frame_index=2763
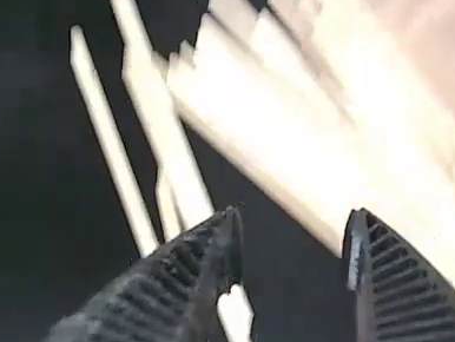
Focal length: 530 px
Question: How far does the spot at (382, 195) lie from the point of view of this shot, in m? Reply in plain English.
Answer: Estimated at 0.264 m.

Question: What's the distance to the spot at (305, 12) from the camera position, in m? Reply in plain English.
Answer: It's 0.258 m away.

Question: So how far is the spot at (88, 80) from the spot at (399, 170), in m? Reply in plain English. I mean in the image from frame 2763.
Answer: Estimated: 0.158 m.

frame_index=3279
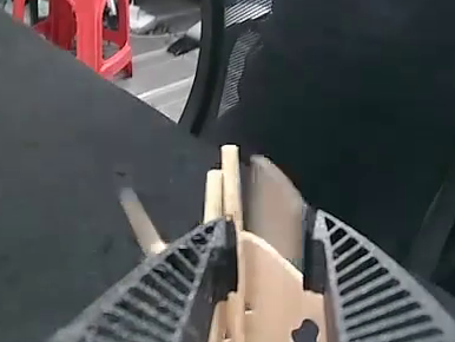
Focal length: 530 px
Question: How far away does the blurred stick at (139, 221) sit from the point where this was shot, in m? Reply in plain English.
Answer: It's roughly 0.366 m from the lens.

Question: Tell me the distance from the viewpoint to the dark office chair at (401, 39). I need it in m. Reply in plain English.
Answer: About 0.462 m from the camera.

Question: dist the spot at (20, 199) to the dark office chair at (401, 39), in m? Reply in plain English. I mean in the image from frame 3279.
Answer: Just about 0.334 m.

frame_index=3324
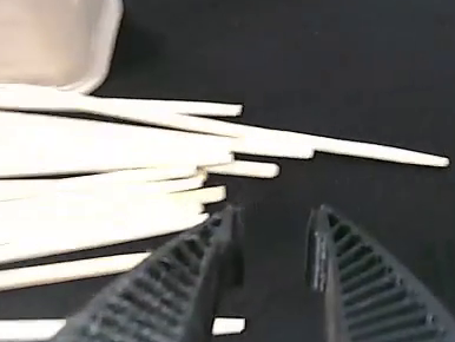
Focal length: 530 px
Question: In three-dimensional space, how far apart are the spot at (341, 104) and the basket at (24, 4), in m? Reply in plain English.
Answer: 0.131 m

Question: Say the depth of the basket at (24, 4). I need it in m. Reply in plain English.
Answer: Estimated at 0.194 m.

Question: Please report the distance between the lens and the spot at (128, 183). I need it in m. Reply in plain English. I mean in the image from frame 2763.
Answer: 0.261 m or so.

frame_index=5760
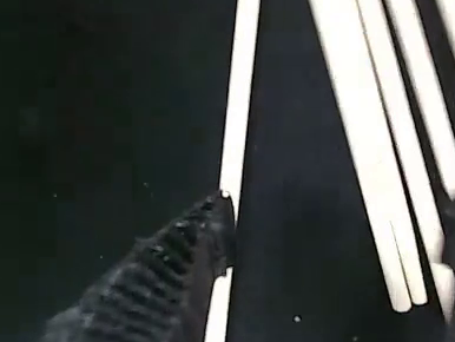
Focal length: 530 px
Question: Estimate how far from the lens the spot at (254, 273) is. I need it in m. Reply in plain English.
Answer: The camera is 0.162 m from the spot at (254, 273).

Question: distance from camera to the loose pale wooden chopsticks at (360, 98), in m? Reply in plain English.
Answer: 0.152 m or so.

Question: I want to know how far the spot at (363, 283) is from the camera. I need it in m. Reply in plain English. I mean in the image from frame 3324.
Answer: I'd estimate 0.104 m.

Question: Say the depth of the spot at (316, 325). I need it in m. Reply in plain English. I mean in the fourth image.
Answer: 0.164 m or so.

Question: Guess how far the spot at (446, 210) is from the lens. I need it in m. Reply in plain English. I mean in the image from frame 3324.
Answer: The spot at (446, 210) sits about 0.208 m away.

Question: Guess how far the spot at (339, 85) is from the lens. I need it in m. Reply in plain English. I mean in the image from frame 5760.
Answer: Its depth is about 0.151 m.

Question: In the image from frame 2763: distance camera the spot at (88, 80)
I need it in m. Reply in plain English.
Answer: Somewhere near 0.258 m.

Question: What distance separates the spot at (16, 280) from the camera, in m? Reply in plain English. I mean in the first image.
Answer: 0.263 m from the camera.

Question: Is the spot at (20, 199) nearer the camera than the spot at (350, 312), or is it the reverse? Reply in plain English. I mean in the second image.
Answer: Pretty sure it's the spot at (350, 312).

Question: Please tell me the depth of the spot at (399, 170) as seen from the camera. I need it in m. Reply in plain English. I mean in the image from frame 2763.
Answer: About 0.264 m from the camera.

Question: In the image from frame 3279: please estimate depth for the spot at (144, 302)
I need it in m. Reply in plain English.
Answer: Roughly 0.101 m from the viewpoint.

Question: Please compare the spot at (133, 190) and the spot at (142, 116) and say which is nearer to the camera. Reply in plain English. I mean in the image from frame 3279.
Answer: The nearer one is the spot at (133, 190).

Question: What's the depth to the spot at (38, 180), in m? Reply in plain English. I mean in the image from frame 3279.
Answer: I'd estimate 0.378 m.

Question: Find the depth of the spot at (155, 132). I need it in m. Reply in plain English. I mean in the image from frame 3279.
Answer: Somewhere near 0.437 m.

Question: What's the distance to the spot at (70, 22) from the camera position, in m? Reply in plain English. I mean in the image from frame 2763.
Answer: That's 0.256 m.

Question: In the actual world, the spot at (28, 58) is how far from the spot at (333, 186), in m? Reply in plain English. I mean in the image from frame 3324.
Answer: About 0.134 m, straight-line.

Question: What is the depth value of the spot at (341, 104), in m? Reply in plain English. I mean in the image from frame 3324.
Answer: The spot at (341, 104) sits about 0.232 m away.

